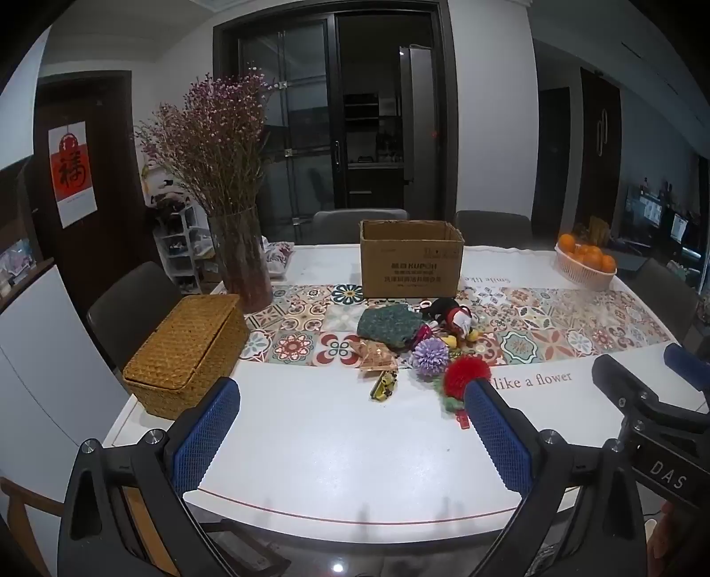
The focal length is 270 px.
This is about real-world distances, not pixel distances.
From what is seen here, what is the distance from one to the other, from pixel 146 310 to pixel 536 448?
0.962m

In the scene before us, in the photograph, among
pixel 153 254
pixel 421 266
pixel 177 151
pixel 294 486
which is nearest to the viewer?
pixel 294 486

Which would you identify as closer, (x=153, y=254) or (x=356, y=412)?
(x=356, y=412)

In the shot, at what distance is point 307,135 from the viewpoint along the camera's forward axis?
1549 mm

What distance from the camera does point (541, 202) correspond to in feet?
9.147

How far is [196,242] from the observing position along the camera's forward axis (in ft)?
5.687

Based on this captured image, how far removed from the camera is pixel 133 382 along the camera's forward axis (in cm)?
32.8

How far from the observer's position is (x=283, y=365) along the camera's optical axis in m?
0.488

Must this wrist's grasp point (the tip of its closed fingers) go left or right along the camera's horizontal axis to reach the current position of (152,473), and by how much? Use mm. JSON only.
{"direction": "left", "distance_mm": 56}

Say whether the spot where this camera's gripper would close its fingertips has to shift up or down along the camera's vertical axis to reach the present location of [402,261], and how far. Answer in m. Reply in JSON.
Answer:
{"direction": "up", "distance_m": 0.124}

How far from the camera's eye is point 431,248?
574 millimetres

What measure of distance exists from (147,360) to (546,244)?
385.8 centimetres

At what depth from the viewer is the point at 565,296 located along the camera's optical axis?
622 mm

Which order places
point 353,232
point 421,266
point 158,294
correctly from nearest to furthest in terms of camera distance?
point 421,266 → point 158,294 → point 353,232

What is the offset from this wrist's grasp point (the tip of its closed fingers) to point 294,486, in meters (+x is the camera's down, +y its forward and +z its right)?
(0.207, 0.163, -0.075)

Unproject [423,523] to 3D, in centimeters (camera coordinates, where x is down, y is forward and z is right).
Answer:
(26.8, 24.2, 8.6)

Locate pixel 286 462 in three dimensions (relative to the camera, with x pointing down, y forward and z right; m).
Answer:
(0.223, 0.325, -0.091)

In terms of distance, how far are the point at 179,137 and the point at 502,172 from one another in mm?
1768

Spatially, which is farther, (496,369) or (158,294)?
(158,294)

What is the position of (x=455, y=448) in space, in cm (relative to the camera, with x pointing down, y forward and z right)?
(20.7, 32.6, 14.7)

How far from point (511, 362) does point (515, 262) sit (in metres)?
0.509

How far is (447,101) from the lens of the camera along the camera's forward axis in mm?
1252

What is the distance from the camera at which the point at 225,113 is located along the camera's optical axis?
38.3 centimetres

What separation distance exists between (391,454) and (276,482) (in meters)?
0.162

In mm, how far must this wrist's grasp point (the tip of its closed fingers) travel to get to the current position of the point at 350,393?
318

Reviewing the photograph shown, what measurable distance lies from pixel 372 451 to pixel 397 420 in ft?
0.210

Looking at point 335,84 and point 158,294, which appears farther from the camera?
point 335,84
